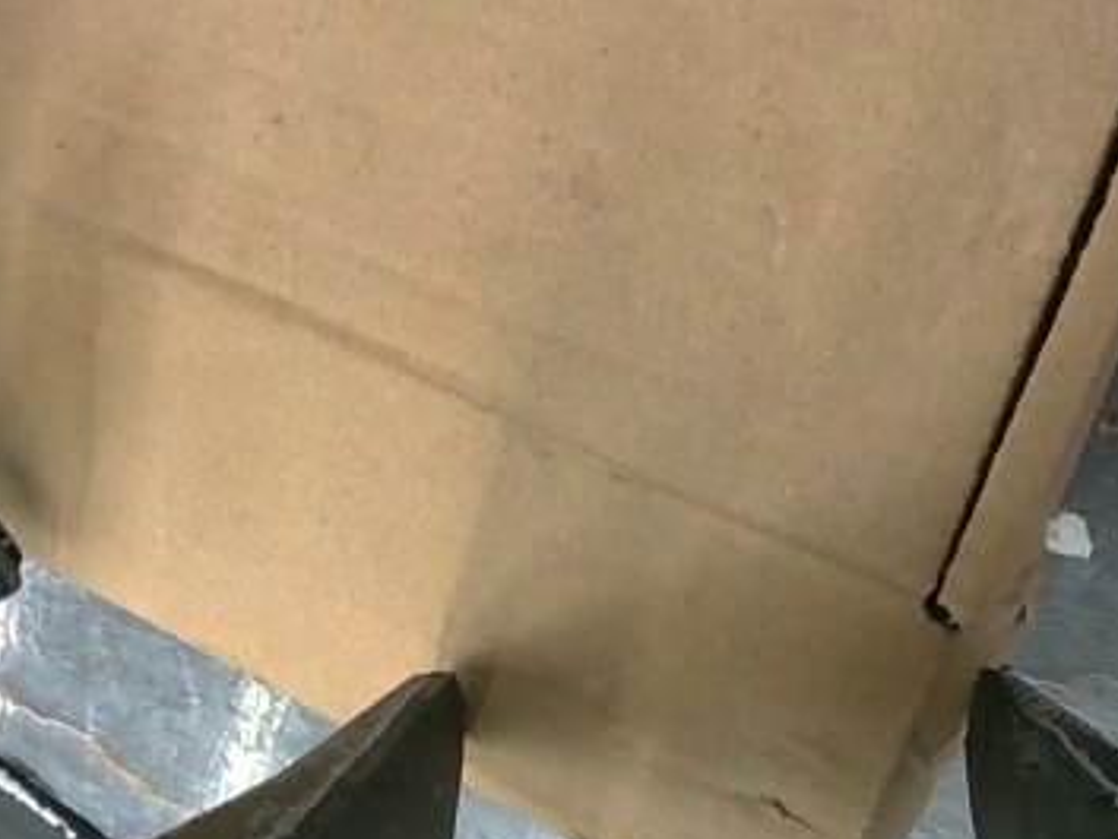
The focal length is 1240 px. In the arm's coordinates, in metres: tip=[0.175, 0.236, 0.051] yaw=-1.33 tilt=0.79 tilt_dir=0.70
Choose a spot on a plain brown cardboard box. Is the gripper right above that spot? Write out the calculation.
Plain brown cardboard box: at (562, 251)
Where the gripper would land: (710, 707)
Gap right in the image: about -0.011 m
Gap up in the image: about 0.053 m
Image right, in the arm's axes = (cos(yaw), sin(yaw)) = (cos(-1.33), sin(-1.33)) = (0.238, -0.971)
Image up, in the arm's axes = (-sin(yaw), cos(yaw)) = (0.971, 0.238)
Move = gap right * image right + gap up * image up = -0.011 * (0.238, -0.971) + 0.053 * (0.971, 0.238) = (0.049, 0.023) m
Target = tip + move = (0.175, 0.236) + (0.049, 0.023) = (0.224, 0.259) m
Length of the move = sqrt(0.049^2 + 0.023^2) = 0.054 m
Lined up (within 0.02 m)? 0.054 >= 0.02, so no
